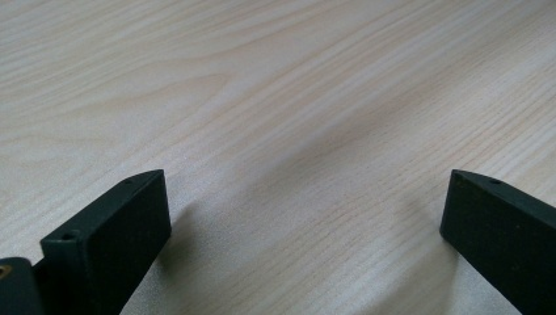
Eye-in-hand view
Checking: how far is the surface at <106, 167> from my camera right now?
5.7 in
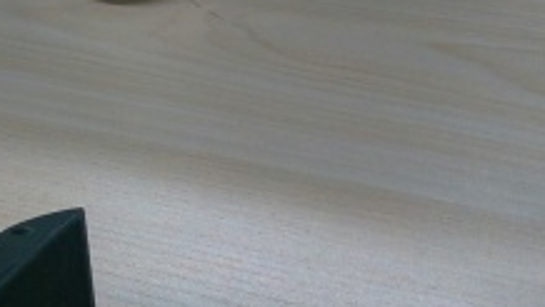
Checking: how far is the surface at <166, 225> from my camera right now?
7.6 in
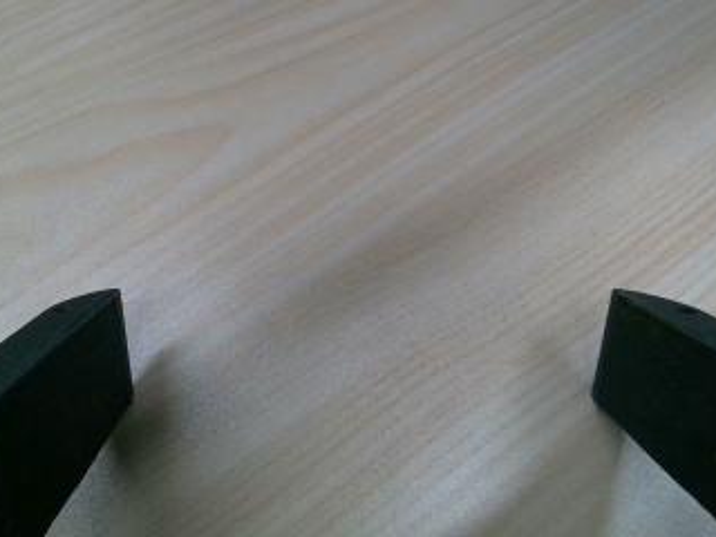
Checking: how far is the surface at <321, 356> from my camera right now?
5.3 in
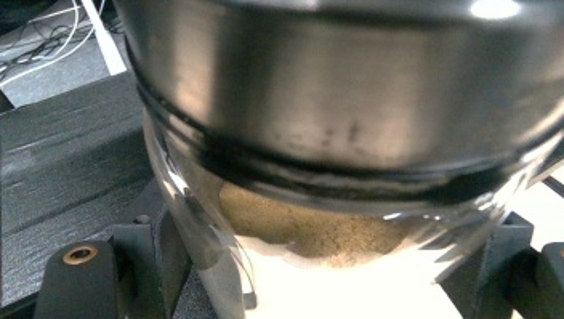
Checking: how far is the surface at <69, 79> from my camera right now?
59.6 in
